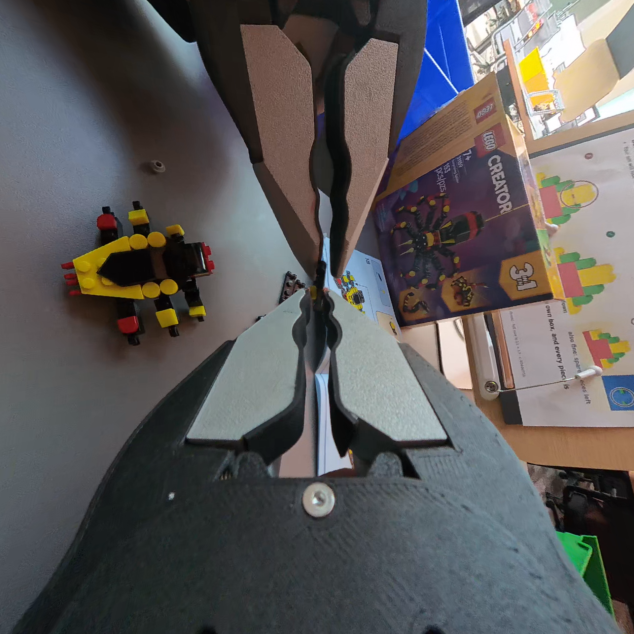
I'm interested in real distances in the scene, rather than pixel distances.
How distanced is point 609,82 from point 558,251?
6.416 ft

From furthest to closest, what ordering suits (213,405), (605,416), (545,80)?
(545,80)
(605,416)
(213,405)

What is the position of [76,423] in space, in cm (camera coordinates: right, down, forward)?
(-11.2, 5.0, 12.4)

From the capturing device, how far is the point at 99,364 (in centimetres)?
13.4

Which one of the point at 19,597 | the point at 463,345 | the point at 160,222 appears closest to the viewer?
the point at 19,597

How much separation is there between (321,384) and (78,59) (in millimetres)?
254

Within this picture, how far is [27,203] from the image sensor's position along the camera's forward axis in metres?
0.128

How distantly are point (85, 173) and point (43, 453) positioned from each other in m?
0.141

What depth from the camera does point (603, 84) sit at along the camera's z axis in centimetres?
135.4

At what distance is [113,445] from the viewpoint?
131 millimetres

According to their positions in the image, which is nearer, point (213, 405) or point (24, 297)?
point (213, 405)

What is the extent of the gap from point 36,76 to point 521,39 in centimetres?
570.6

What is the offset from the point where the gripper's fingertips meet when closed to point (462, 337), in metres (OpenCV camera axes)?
(0.222, 0.045, 0.252)

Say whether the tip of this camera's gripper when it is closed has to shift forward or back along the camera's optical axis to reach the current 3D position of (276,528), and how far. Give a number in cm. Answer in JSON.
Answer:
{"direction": "back", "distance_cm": 10.7}

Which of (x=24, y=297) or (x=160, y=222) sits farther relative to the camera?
(x=160, y=222)

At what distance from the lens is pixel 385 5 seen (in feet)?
0.336

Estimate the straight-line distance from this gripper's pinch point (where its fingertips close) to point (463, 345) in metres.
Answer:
0.338

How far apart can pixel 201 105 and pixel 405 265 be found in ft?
0.741

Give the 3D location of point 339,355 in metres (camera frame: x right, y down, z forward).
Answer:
(0.008, 0.013, 0.090)

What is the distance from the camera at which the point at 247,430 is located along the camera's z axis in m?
0.066

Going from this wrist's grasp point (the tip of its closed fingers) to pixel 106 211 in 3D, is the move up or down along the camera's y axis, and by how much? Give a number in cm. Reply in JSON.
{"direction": "up", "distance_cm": 4.2}

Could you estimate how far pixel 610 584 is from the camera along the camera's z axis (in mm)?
1263

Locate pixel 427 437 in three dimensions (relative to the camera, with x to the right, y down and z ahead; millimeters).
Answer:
(27, 29, 65)

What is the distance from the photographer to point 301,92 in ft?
0.342

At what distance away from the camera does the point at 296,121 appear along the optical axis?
108 mm

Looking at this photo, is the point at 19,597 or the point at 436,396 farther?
the point at 19,597

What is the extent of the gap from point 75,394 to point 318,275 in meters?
0.132
